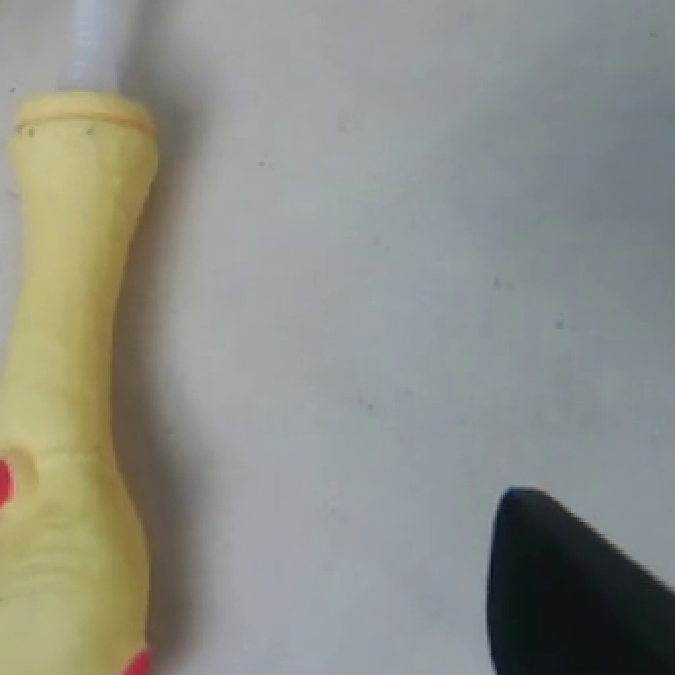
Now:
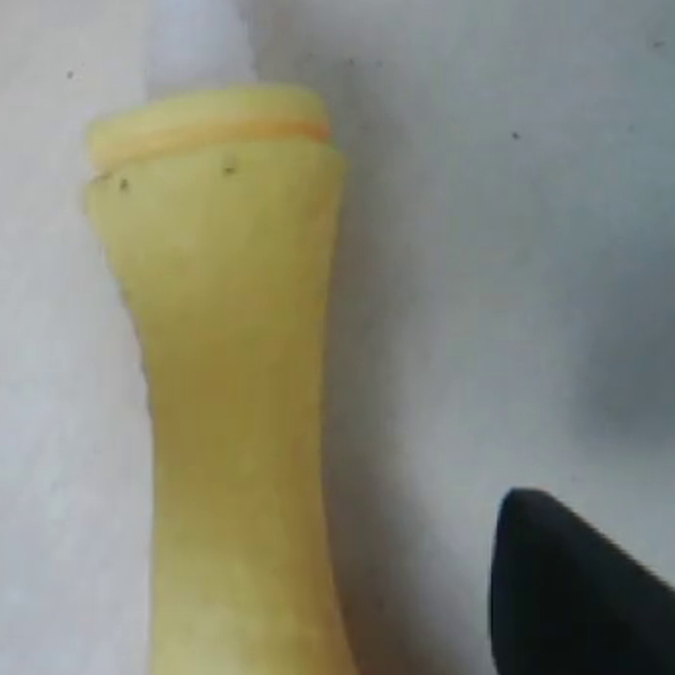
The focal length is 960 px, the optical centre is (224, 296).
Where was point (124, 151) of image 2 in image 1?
[36, 116]
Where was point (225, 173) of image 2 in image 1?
[87, 132]
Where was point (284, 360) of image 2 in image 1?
[103, 245]
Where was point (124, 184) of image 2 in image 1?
[31, 132]
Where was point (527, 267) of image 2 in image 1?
[259, 236]
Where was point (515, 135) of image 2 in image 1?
[266, 163]
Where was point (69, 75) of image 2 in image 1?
[15, 86]
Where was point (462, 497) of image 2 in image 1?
[198, 359]
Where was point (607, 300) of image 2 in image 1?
[298, 260]
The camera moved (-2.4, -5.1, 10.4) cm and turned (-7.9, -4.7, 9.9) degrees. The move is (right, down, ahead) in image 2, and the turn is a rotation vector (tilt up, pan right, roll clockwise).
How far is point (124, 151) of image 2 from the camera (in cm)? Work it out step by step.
Match in image 1: (36, 116)
Lens distortion: small
With the camera's turn undone = (36, 116) rotated by (7.9, 4.7, -9.9) degrees = (71, 8)
Parallax in y = 8 - 151 = -143 px
Pixels from centre = 8 - 296 = -288 px
Depth = (focal length * move down - pixels from centre * move ahead) / parallax = (960 * (-5.1) - (-288) * 10.4) / (-143) = (-4896 - (-2995.2)) / (-143) = -1900.8 / (-143) = 13.3 cm
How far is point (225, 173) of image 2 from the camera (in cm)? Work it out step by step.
Match in image 1: (87, 132)
Lens distortion: small
With the camera's turn undone = (87, 132) rotated by (7.9, 4.7, -9.9) degrees = (125, 15)
Parallax in y = 15 - 173 = -158 px
Pixels from centre = 15 - 296 = -281 px
Depth = (focal length * move down - pixels from centre * move ahead) / parallax = (960 * (-5.1) - (-281) * 10.4) / (-158) = (-4896 - (-2922.4)) / (-158) = -1973.6 / (-158) = 12.5 cm
